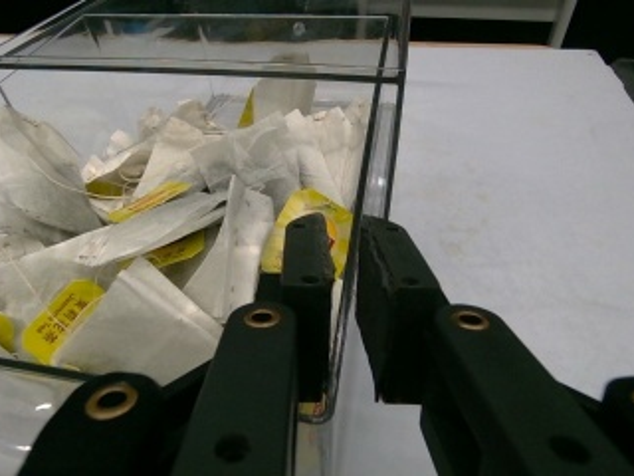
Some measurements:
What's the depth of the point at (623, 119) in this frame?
316 millimetres.
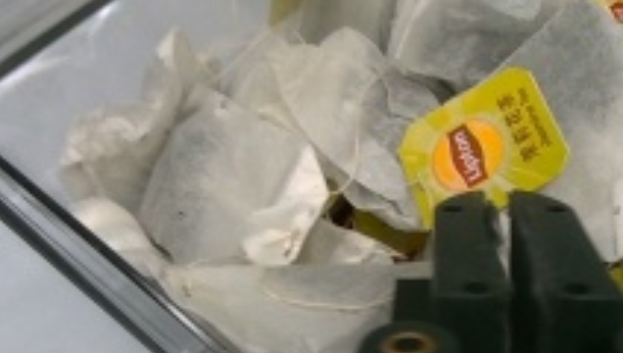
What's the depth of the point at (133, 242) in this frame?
154 millimetres.
